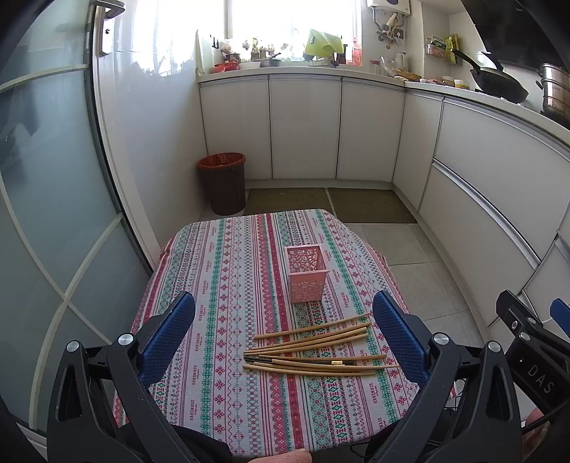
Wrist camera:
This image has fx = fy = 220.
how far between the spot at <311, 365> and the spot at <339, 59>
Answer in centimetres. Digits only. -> 185.4
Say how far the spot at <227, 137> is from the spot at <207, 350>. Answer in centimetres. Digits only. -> 114.7
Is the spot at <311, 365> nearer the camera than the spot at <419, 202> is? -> Yes.
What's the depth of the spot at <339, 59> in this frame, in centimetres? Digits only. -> 126.0
